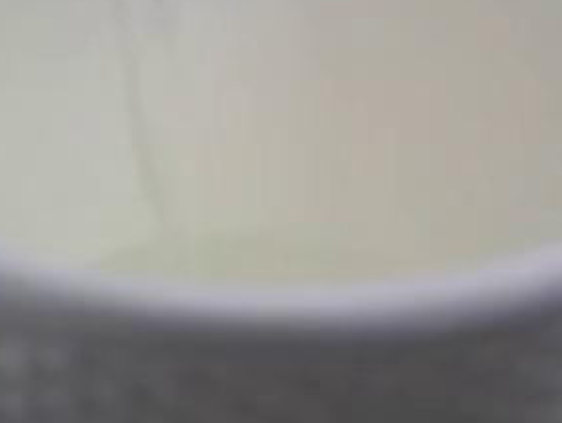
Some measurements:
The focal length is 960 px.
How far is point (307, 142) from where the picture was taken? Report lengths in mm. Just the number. 126
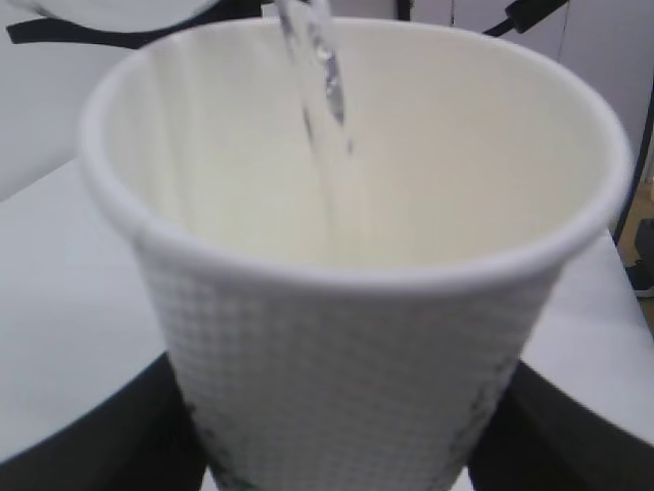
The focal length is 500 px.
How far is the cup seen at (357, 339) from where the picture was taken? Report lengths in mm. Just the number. 57
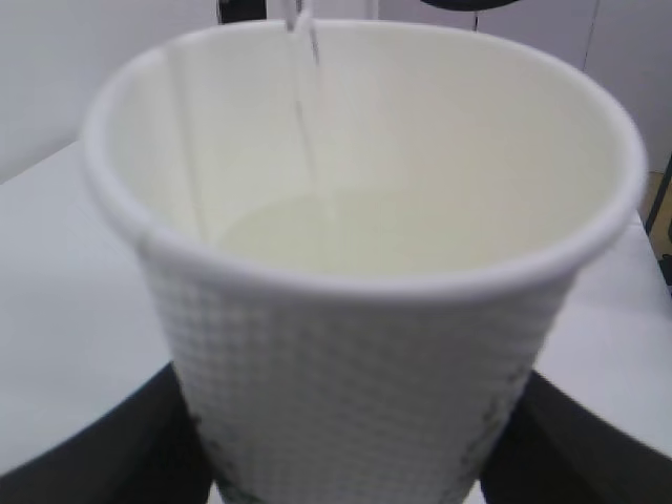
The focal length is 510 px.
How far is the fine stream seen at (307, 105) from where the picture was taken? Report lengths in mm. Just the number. 118
